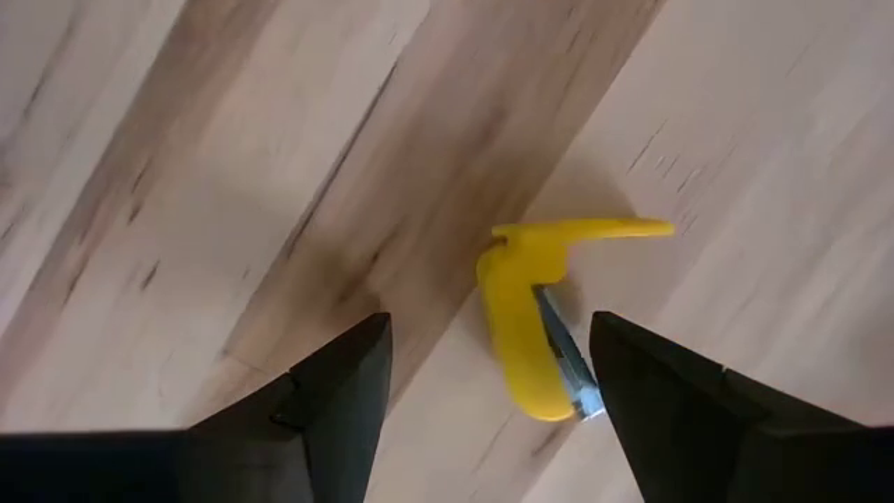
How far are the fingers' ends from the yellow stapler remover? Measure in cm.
2 centimeters
